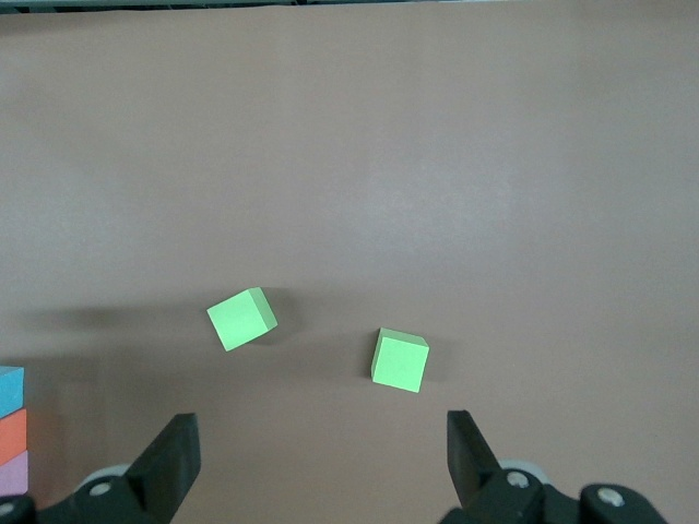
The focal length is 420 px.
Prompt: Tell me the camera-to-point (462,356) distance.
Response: approx. 586 millimetres

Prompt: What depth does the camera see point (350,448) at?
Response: approx. 594 millimetres

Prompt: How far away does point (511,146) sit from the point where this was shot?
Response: approx. 571 millimetres

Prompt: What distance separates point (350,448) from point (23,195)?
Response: approx. 578 millimetres

